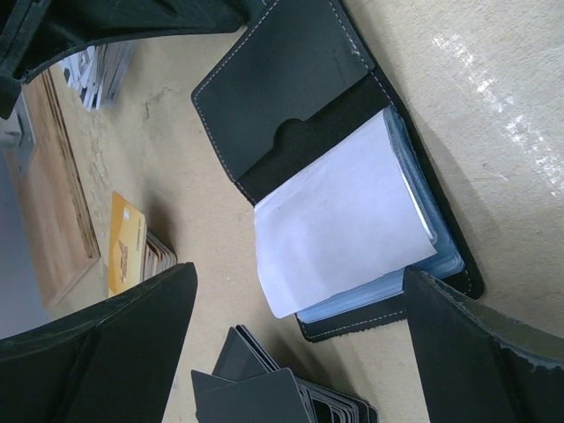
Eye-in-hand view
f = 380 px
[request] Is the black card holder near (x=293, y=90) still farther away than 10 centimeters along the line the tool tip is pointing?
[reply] No.
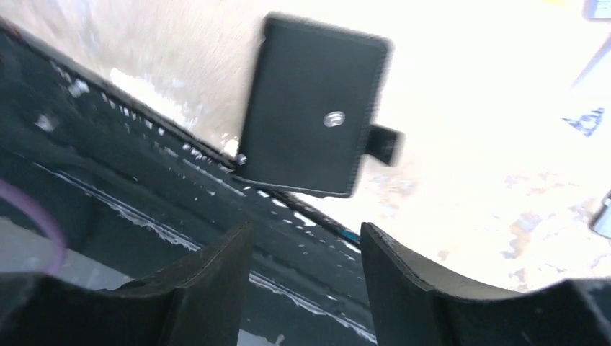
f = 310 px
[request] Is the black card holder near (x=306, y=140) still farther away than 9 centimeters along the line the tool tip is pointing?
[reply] No.
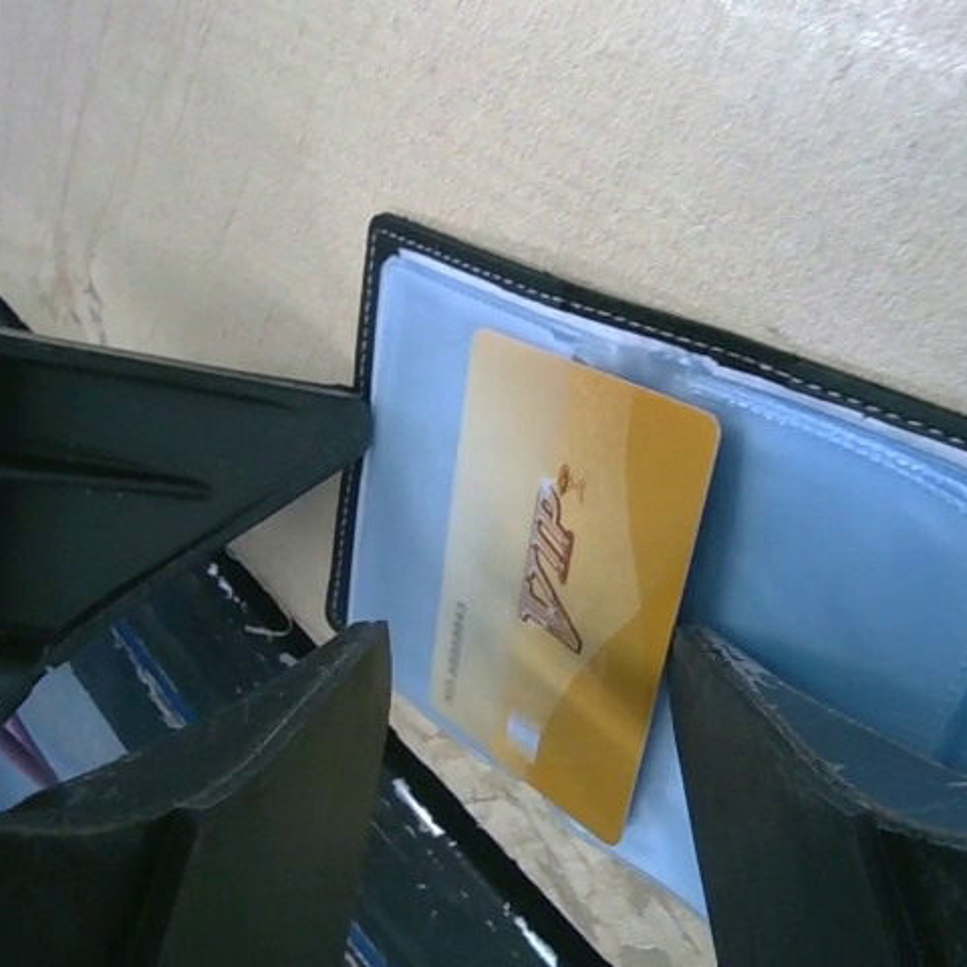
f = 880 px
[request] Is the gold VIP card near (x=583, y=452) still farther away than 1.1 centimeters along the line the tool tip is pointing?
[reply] Yes.
